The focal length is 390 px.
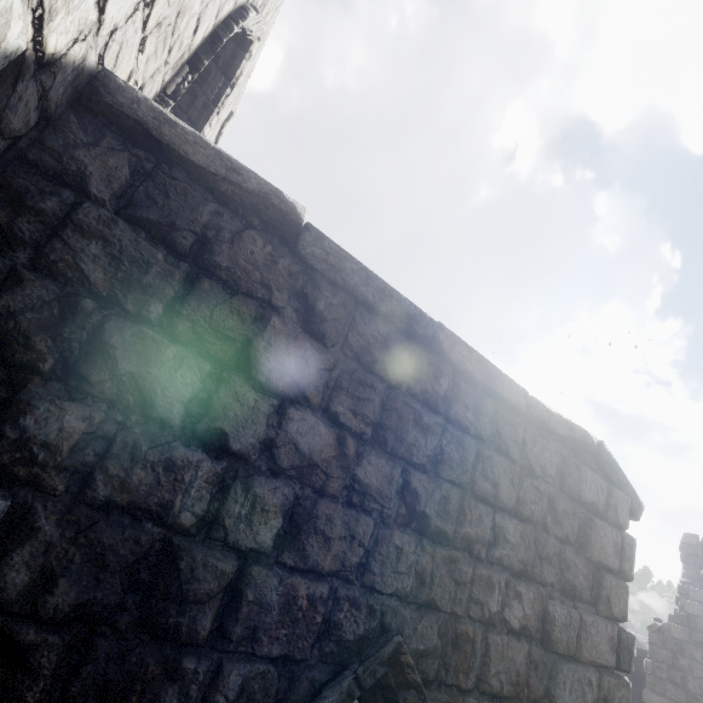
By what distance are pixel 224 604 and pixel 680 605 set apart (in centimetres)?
1688

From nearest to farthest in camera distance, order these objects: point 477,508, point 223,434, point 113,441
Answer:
point 113,441
point 223,434
point 477,508

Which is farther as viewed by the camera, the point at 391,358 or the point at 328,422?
the point at 391,358

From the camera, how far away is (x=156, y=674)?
5.41 feet

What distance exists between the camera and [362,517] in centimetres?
235

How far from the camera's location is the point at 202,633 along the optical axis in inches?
69.8

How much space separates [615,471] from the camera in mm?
4114

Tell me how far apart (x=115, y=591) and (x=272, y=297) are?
1.60 metres

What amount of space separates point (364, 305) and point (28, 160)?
6.06 feet

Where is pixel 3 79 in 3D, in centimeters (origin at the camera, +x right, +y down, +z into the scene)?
(-121, -94, 140)

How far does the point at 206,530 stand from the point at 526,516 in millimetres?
2644

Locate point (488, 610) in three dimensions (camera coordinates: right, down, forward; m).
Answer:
(1.02, 1.92, 2.79)

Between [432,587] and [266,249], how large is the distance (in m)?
2.44

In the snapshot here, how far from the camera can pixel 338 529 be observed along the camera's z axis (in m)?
2.25

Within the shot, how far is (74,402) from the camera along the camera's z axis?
1680mm

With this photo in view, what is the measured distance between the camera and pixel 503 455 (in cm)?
320

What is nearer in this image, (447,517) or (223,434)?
(223,434)

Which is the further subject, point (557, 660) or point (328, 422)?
point (557, 660)

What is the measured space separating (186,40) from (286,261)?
1.92 meters

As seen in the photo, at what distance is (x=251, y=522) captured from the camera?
199cm

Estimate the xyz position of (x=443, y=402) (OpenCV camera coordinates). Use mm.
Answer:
(699, 389, 2919)

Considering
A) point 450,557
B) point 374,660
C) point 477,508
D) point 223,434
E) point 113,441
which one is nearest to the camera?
point 113,441

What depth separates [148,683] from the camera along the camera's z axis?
163cm
